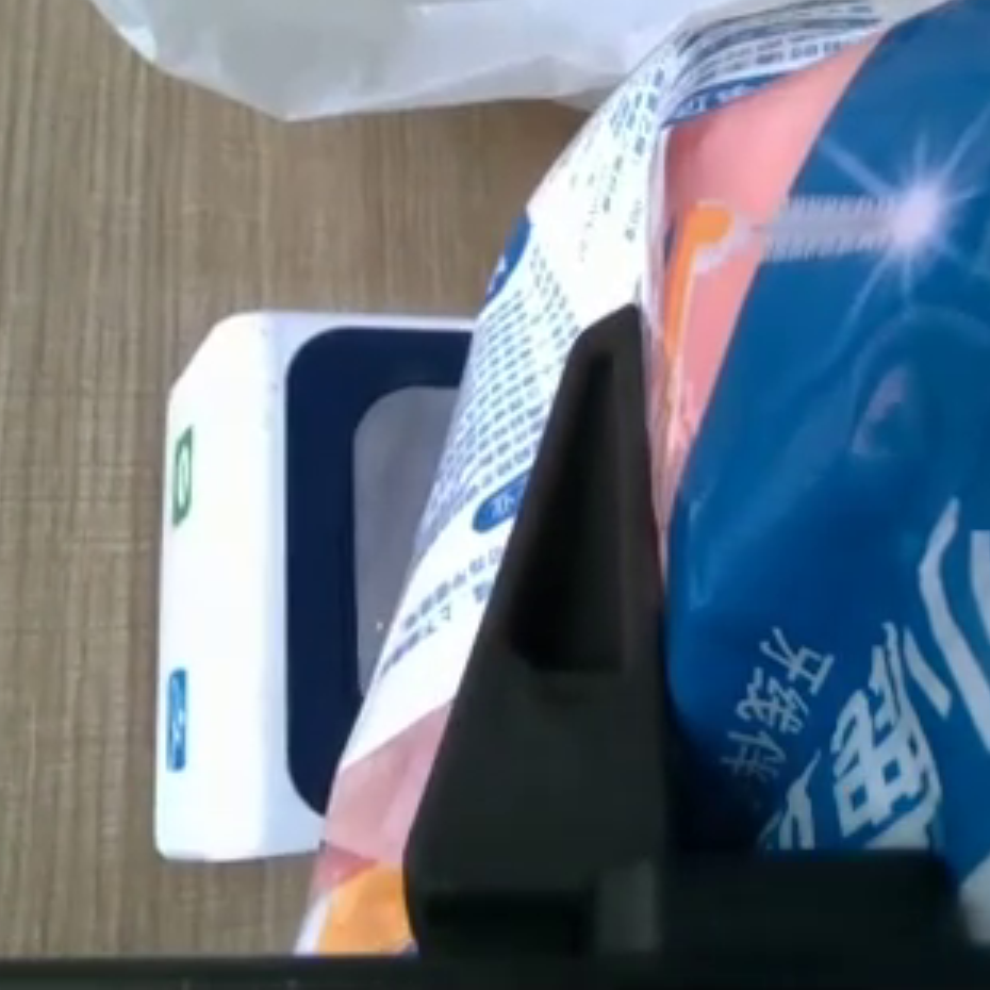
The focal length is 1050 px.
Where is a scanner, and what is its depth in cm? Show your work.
Position in the image: (273, 608)
Endpoints: (191, 861), (334, 314)
Size in pixels = √((334 - 191)² + (861 - 314)²) = 565 px
Physical size ≈ 9.6 cm
Distance from the camera = focal length × physical size / size in pixels = 1050 × 9.6 / 565 = 17.8 cm
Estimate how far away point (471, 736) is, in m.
0.070
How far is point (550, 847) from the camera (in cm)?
6.4
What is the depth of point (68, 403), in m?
0.220
